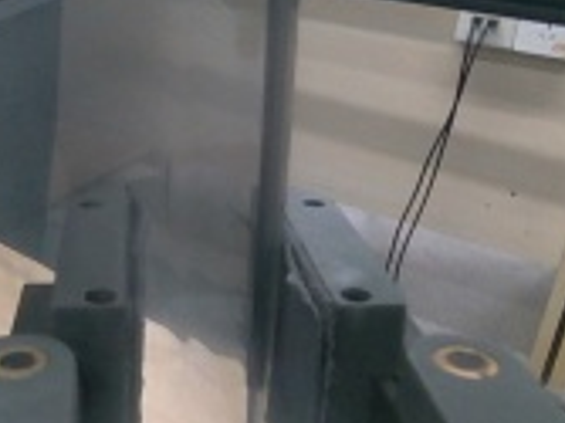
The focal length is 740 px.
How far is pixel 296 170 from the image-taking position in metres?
1.49

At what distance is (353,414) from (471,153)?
125.9 centimetres

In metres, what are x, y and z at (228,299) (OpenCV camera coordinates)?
(-0.007, 0.011, 0.094)

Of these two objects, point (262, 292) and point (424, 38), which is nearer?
point (262, 292)

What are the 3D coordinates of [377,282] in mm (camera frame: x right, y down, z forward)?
(10, 8, 82)

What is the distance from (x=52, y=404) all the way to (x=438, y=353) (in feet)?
0.12

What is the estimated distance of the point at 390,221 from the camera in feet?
4.67

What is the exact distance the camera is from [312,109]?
141.4 cm

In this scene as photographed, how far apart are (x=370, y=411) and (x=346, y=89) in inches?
51.58

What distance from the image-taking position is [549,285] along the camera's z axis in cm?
135.9

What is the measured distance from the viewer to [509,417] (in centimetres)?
6.8

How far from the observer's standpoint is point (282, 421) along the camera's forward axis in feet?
0.30

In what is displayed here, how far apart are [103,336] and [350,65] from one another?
130.8cm

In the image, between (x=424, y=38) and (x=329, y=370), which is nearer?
(x=329, y=370)

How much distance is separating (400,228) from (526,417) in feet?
4.43

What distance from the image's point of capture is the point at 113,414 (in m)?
0.08

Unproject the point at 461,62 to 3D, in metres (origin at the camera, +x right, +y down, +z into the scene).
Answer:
(0.276, -0.238, 1.247)

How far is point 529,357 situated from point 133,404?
142.6 cm

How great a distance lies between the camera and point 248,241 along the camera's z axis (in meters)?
0.09

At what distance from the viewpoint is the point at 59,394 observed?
6.3 cm

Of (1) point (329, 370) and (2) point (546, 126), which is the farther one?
(2) point (546, 126)
